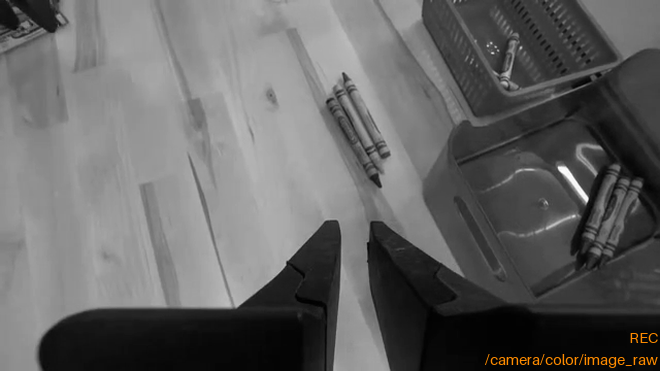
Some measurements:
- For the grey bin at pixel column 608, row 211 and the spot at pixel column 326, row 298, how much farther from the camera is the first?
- approx. 208 millimeters
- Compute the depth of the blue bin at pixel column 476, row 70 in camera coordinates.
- approx. 271 millimeters
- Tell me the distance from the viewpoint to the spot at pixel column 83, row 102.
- approx. 292 millimeters
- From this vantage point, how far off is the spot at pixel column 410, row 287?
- approx. 69 millimeters
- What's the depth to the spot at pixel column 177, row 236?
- approx. 258 millimeters
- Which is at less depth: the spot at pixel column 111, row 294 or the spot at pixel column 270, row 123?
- the spot at pixel column 111, row 294
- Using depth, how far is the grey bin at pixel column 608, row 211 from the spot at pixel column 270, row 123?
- approx. 289 millimeters
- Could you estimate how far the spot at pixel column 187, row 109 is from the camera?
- approx. 295 millimeters
